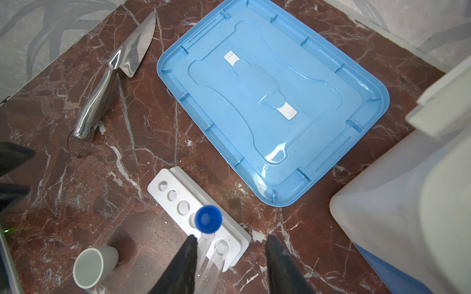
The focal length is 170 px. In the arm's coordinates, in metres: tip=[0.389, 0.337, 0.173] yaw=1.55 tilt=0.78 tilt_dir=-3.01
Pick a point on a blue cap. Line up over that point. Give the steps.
Blue cap: at (208, 217)
Spot straight below the gripper: (243, 217)
Error right in the image ≈ -0.012 m
Error up in the image ≈ 0.012 m
Image right, in the arm's axes = (cos(yaw), sin(yaw)) = (cos(1.55), sin(1.55)) = (0.021, 1.000)
Image up, in the arm's axes = (-sin(yaw), cos(yaw)) = (-1.000, 0.021)
Move = error right * image right + error up * image up = -0.012 * (0.021, 1.000) + 0.012 * (-1.000, 0.021) = (-0.012, -0.012) m
New position = tip + move = (0.389, 0.337) + (-0.012, -0.012) = (0.377, 0.325) m
Length of the move = sqrt((-0.012)^2 + (-0.012)^2) = 0.017 m
Lined up before the move (within 0.02 m)? 0.017 < 0.02, so yes
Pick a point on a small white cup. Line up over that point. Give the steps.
Small white cup: at (97, 260)
Spot straight below the gripper: (243, 217)
Error right in the image ≈ -0.209 m
Error up in the image ≈ -0.053 m
Image right, in the arm's axes = (cos(yaw), sin(yaw)) = (cos(1.55), sin(1.55)) = (0.021, 1.000)
Image up, in the arm's axes = (-sin(yaw), cos(yaw)) = (-1.000, 0.021)
Move = error right * image right + error up * image up = -0.209 * (0.021, 1.000) + (-0.053) * (-1.000, 0.021) = (0.049, -0.210) m
New position = tip + move = (0.389, 0.337) + (0.049, -0.210) = (0.438, 0.127) m
Length of the move = sqrt(0.049^2 + (-0.210)^2) = 0.216 m
Lined up before the move (within 0.02 m)? 0.216 >= 0.02, so no
